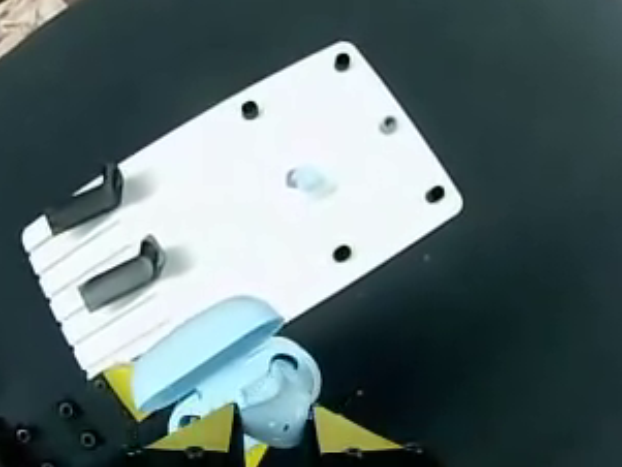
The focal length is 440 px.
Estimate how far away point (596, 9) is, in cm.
33.0
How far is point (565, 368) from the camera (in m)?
0.29
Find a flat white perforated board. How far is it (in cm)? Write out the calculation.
Position in the image: (228, 211)
Endpoints: (179, 126), (293, 317)
Size in the image = sqrt((293 - 179)**2 + (317 - 126)**2) = 222 px
Physical size ~ 16.0 cm
Depth = focal length * physical size / size in the image = 440 * 16.0 / 222 = 31.7 cm
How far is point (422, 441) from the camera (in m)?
0.28
